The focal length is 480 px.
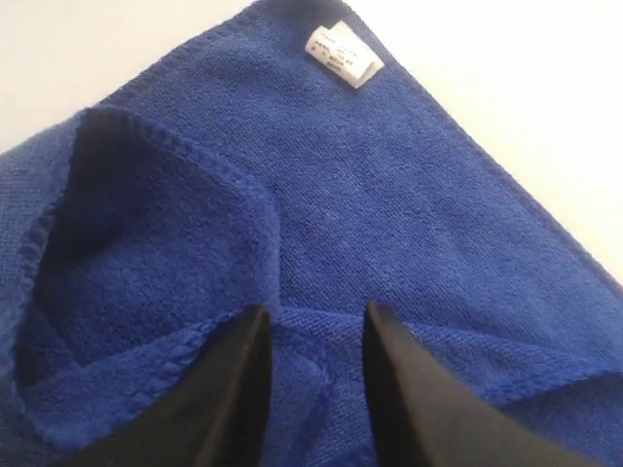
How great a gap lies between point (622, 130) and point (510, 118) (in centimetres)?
4.6

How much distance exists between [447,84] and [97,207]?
0.450 ft

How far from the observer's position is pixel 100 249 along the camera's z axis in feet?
0.477

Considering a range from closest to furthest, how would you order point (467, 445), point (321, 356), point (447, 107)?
1. point (467, 445)
2. point (321, 356)
3. point (447, 107)

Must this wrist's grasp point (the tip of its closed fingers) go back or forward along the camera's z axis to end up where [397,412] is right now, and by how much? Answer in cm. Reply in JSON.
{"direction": "back", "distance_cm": 3.8}

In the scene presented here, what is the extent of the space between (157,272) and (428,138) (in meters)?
0.104

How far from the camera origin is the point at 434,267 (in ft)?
0.519

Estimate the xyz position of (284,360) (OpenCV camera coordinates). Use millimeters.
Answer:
(-7, 43, 140)

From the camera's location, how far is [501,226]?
0.166 metres

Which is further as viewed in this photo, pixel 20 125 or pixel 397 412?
pixel 20 125

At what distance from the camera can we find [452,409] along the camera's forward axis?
2.88 inches

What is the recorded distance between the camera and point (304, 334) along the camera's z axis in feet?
0.471

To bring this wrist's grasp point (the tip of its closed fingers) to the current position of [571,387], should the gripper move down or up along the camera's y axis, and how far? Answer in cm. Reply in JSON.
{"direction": "down", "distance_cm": 2.3}

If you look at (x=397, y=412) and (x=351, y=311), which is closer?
(x=397, y=412)

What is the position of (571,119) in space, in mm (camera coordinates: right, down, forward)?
(104, -37, 191)

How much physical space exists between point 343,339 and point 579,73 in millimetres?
149

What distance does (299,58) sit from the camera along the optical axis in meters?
0.185

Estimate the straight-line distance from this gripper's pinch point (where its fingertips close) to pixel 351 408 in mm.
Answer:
36

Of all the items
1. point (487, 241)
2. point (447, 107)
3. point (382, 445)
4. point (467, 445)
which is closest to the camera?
point (467, 445)

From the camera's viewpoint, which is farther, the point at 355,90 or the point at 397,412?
the point at 355,90

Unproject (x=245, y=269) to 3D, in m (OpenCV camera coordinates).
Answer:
(-0.019, 0.018, 0.145)

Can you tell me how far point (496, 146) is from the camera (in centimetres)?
18.3

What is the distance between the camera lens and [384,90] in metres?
0.181

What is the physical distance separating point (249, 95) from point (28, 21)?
94mm

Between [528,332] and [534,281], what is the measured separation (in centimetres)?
1.7

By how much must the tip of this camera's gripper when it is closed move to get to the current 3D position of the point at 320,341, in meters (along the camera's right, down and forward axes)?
(0.002, 0.007, 0.024)

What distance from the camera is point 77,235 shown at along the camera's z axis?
0.463 feet
